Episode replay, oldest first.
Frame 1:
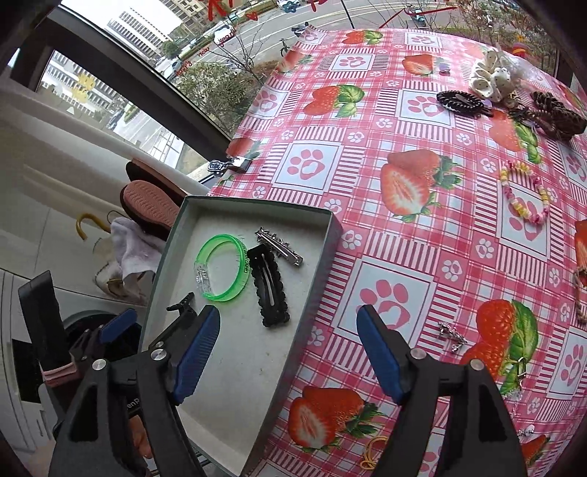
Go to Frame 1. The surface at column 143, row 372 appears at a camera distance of 6.0 centimetres.
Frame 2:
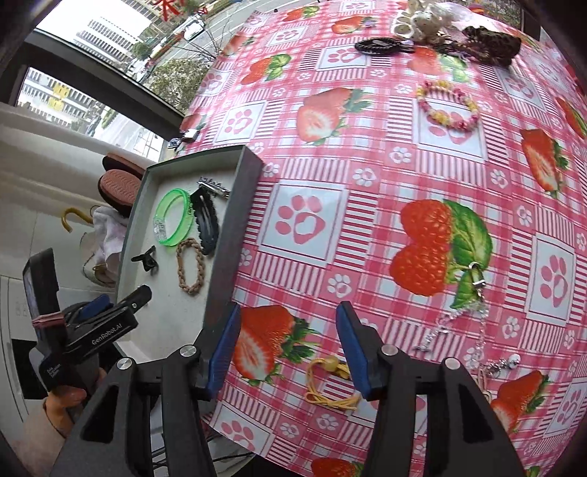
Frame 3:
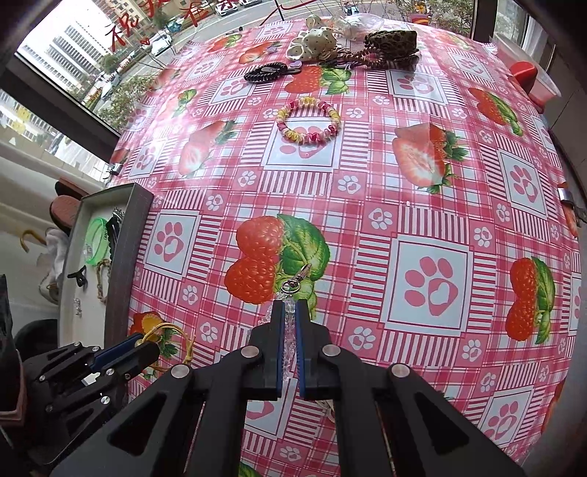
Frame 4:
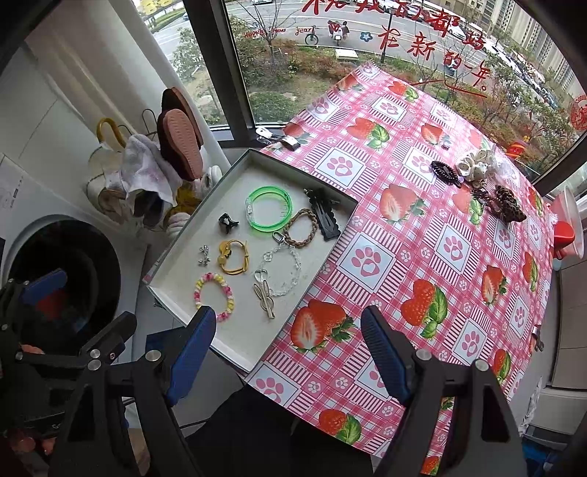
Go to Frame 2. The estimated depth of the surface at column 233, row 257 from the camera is 21.0 centimetres.
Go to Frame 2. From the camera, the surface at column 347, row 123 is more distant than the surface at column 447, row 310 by 6.2 centimetres.
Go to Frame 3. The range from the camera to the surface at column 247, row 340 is 17.5 centimetres.
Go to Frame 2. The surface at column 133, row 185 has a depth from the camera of 47.7 centimetres.
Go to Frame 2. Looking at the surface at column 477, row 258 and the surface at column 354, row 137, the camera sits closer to the surface at column 477, row 258.
